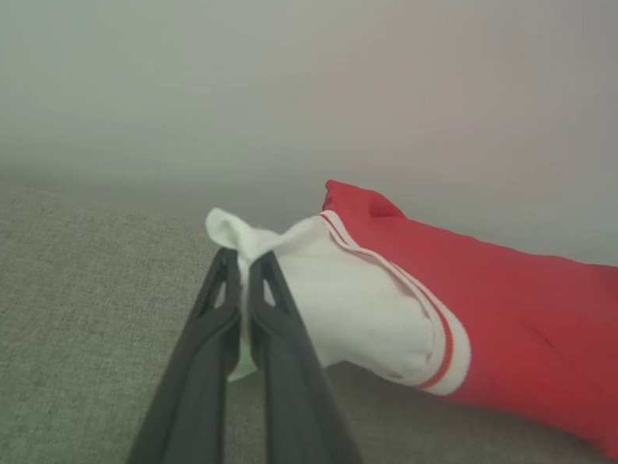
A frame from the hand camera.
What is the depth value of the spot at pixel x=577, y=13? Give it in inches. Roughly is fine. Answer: 12 in.
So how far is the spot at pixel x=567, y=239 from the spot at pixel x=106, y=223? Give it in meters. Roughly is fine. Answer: 0.48 m.
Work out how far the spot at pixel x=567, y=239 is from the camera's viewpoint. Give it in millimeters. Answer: 469 mm.
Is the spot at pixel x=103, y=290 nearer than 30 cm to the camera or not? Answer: Yes.
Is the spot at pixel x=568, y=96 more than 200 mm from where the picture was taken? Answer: Yes.
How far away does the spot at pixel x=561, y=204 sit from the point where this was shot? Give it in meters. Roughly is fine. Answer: 0.44 m.
